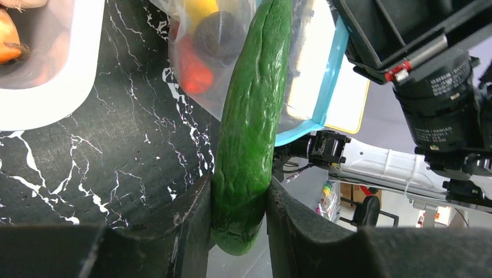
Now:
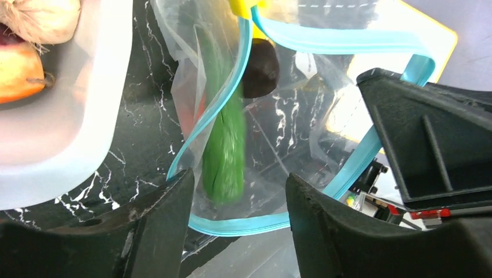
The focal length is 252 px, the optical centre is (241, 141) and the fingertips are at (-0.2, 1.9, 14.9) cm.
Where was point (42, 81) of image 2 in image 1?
[19, 46]
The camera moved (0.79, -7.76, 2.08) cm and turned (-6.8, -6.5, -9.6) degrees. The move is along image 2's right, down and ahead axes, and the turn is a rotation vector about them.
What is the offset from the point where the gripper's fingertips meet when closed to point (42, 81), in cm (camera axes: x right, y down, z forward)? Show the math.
In image 1: (19, 46)
Lens distortion: small
Corrected for the turn = (19, 46) rotated by (6.8, 6.5, 9.6) degrees = (74, -13)
Parallax in y = -13 - 81 = -94 px
Pixels from centre = -13 - 141 = -154 px
Depth = (focal length · move down - pixels from centre · move ahead) / parallax = (252 · (-7.76) - (-154) · 2.08) / (-94) = (-1955.52 - (-320.32)) / (-94) = -1635.2 / (-94) = 17.4 cm
Right of the camera ≈ -14.0 cm
Down from the camera ≈ -4.2 cm
From the fingertips = (right, down, depth) - fingertips = (-14.0, -4.2, 17.4) - (-0.2, 1.9, 14.9) = (-13.8, -6.1, 2.5) cm
Between the fingers? no
